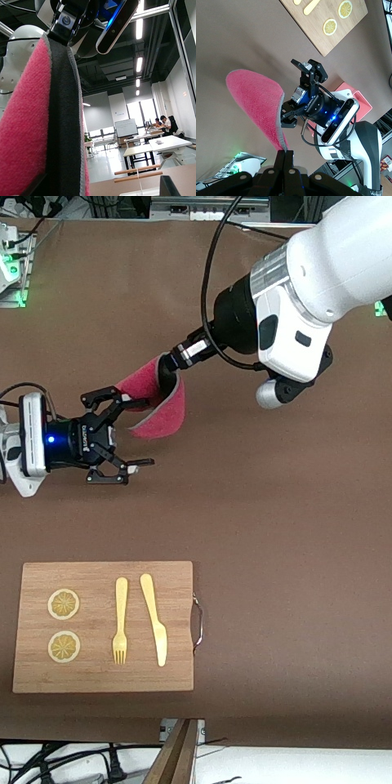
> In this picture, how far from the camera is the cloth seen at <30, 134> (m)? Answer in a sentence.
The cloth seen at <30, 134> sits about 0.144 metres away.
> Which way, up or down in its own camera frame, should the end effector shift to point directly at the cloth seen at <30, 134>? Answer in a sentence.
That's a move up.
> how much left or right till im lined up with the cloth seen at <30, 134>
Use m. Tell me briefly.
Best guess: 0.057 metres left.
